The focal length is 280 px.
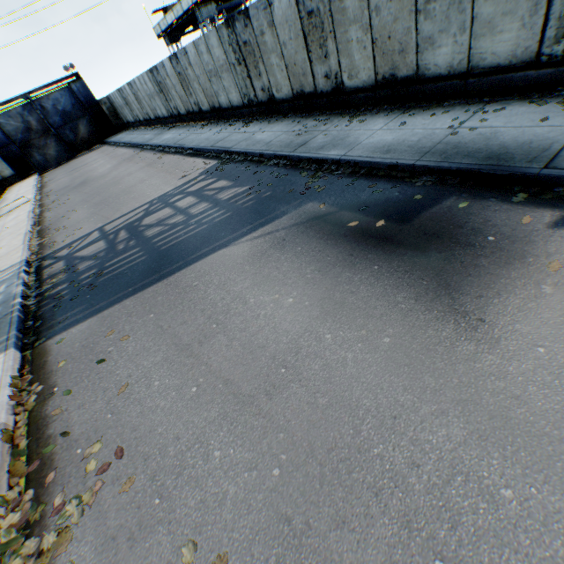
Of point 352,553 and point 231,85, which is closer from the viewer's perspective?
point 352,553

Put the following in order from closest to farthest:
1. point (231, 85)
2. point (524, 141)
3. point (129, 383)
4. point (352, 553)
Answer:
point (352, 553), point (129, 383), point (524, 141), point (231, 85)

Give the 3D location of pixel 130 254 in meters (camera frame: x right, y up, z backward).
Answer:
(-3.80, 0.70, -7.09)

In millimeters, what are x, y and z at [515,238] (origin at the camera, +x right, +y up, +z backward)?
(2911, 545, -3521)

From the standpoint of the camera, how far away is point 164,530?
2500 millimetres

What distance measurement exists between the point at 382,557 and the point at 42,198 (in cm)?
2374

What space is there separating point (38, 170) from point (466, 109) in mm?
39565

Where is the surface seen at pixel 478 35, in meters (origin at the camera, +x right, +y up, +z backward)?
(4.02, 5.02, -5.75)

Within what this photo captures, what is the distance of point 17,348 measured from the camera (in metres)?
5.34

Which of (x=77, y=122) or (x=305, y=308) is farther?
(x=77, y=122)

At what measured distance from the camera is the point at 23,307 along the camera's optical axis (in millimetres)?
6637

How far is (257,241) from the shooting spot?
18.1 ft

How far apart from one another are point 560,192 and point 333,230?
3.08 meters

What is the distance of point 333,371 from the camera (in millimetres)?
3047

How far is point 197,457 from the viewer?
2.86 m

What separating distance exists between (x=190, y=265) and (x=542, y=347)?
17.5ft

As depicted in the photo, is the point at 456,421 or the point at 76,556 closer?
the point at 456,421

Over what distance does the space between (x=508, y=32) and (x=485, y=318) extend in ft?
20.2

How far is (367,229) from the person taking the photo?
464 centimetres

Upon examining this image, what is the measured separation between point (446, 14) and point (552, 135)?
368 centimetres

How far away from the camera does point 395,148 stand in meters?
5.99

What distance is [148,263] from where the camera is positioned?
6375 millimetres

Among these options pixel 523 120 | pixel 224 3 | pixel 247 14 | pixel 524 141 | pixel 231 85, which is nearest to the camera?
pixel 524 141
